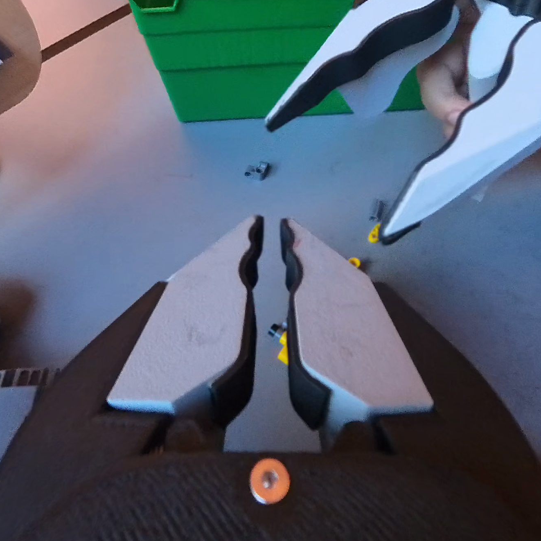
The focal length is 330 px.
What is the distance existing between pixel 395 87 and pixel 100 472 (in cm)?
19.8

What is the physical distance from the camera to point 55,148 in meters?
0.267

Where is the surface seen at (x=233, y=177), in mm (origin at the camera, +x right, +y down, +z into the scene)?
(-29, -76, 255)

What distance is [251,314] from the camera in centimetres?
8.6

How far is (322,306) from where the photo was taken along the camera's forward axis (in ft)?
0.287

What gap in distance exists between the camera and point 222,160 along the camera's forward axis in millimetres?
263

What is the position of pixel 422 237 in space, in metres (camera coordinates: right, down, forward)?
(0.107, -0.025, 0.230)

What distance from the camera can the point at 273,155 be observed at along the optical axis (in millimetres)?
266

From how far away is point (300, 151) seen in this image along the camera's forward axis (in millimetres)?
268

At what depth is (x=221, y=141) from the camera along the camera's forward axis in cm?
27.3

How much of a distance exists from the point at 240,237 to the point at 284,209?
0.435ft

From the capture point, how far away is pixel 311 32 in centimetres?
21.6

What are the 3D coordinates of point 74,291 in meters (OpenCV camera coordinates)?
(-0.125, 0.011, 0.212)

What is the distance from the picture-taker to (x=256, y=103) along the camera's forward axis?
26.9 centimetres
